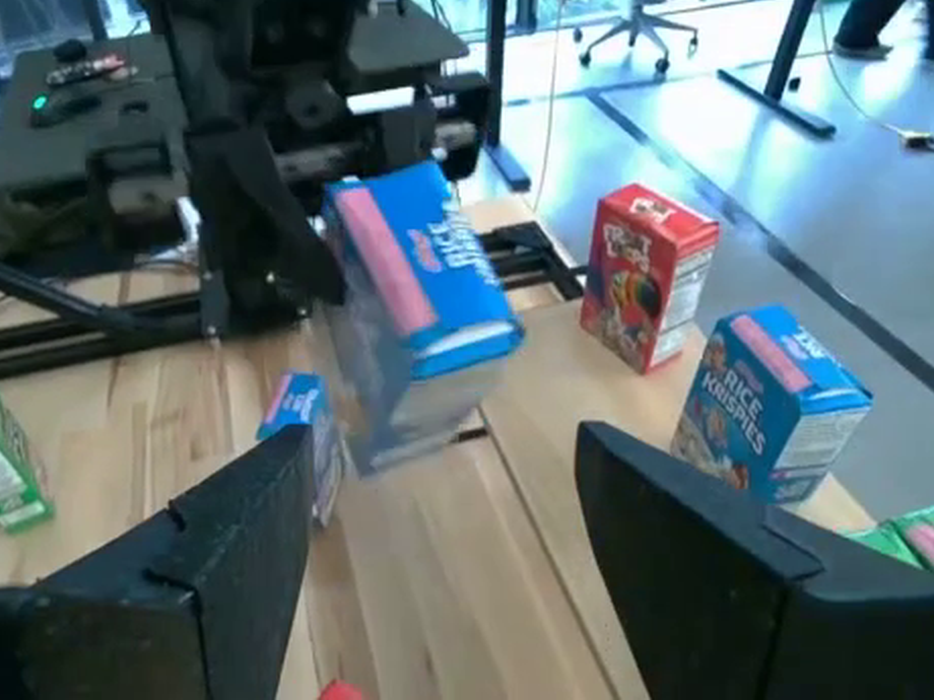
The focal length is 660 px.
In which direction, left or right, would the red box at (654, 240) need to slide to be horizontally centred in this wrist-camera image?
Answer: left
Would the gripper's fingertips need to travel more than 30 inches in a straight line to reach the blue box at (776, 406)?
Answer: no
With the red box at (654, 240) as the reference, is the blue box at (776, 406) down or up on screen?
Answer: down
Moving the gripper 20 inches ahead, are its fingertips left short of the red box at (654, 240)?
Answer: no
